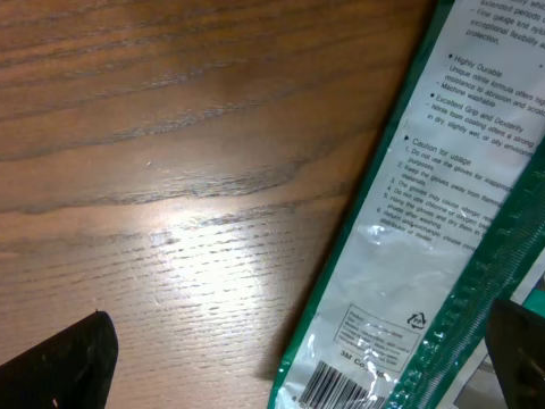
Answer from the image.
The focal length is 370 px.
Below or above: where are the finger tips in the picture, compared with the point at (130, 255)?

In the picture, the finger tips are below the point at (130, 255).

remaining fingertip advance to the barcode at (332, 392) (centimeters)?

About 5.7 cm, forward only.

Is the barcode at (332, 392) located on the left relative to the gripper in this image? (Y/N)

N

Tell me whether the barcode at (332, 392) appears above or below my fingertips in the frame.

In the frame, the barcode at (332, 392) is below the fingertips.

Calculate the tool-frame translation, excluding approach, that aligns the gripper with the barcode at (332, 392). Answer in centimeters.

It's 2.0 cm to the right and 9.3 cm down in the gripper's frame.

